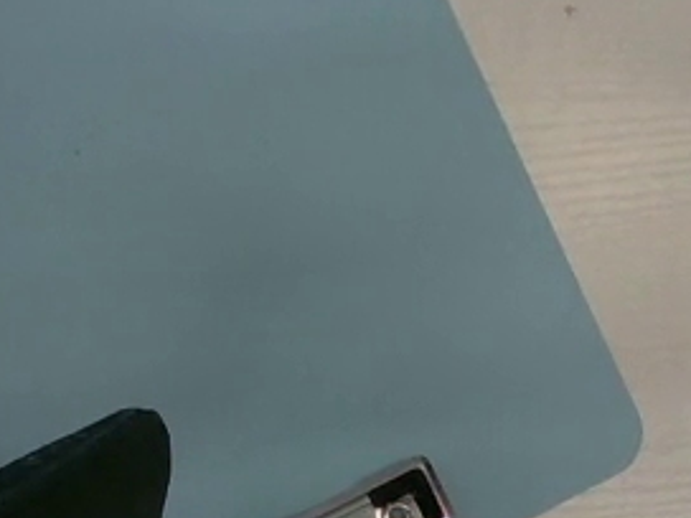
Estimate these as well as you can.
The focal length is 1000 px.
point (641, 405) observed depth (cm):
26.9
range to the blue clipboard near (62, 85) (cm):
27.1
spatial distance point (257, 105) to the blue clipboard near (62, 85) (cm):
4.9
line length point (242, 308) to point (148, 123) (cm):
5.4
measured depth of point (280, 201) (cm):
27.1
lens-to-point (400, 31) distance (cm):
27.3
